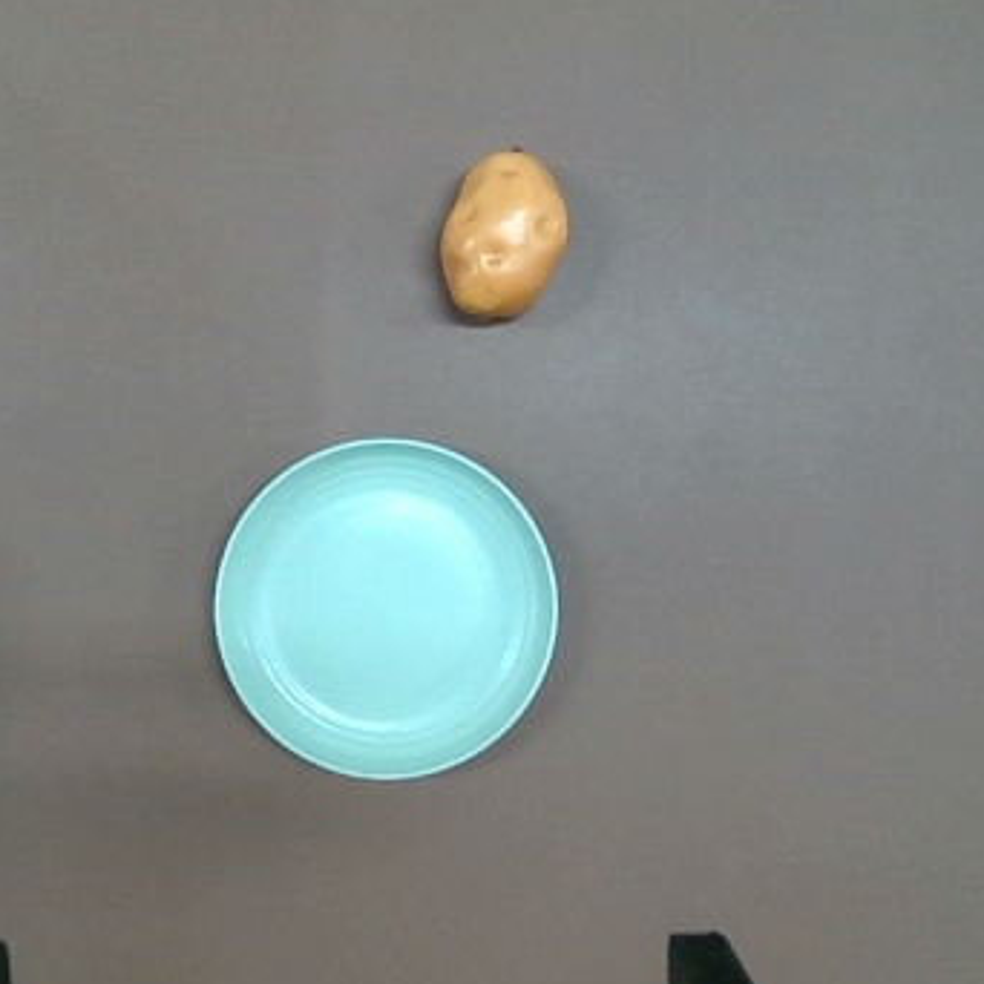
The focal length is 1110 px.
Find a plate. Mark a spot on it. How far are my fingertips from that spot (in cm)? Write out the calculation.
Where the fingertips would meet: pixel (352, 927), depth ≈ 15.5 cm
Plate: pixel (386, 579), depth ≈ 65.4 cm
Forward = object depth − fingertip depth = 65.4 − 15.5 = 49.9 cm
Right of the fingertips ≈ -1.1 cm
Down from the fingertips ≈ -3.3 cm
Straight-line distance = √(forward² + right² + down²) = √(49.9² + (-1.1)² + (-3.3)²) = 50.0 cm
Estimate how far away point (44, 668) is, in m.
0.666
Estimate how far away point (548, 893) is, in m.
0.675
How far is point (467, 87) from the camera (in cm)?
64.5
